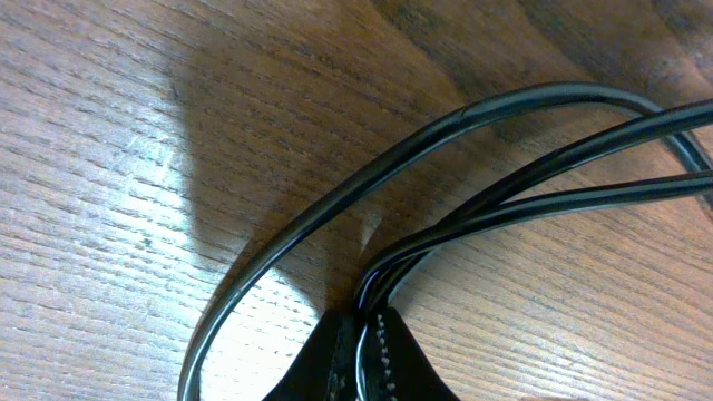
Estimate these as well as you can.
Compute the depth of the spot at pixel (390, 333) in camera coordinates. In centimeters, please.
7.6 cm.
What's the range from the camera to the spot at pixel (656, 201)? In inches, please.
3.3 in.
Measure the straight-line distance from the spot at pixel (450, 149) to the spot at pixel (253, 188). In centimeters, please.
4.2 cm.
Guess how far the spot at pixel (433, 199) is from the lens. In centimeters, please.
8.1 cm.
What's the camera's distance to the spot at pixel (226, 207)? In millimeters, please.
76 mm.
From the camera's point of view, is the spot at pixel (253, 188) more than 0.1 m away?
Nope.
